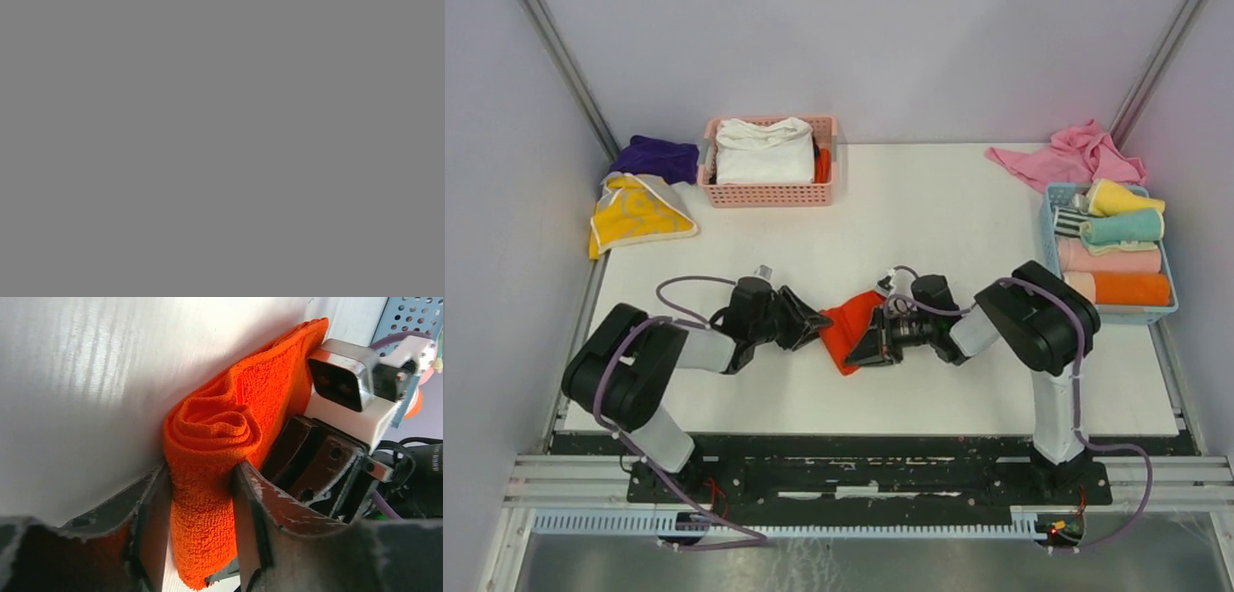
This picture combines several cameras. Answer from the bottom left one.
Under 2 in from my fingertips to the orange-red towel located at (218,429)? yes
